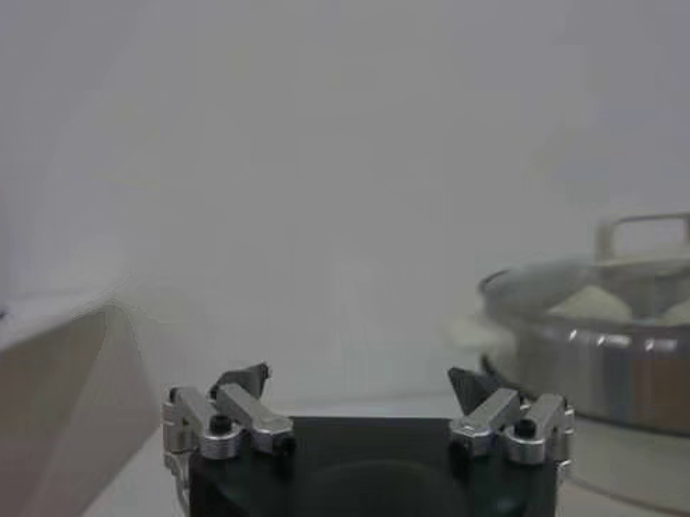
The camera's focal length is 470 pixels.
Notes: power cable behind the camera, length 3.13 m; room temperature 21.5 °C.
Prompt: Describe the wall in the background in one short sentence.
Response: The wall is plain and pale grey.

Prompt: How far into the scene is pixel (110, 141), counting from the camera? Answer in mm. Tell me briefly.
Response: Looks like 707 millimetres.

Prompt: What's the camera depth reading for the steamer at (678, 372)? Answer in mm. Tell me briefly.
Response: Estimated at 285 millimetres.

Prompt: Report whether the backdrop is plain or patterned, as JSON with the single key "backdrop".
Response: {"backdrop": "plain"}

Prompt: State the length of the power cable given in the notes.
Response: 3.13 m

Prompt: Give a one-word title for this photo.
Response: Gripper

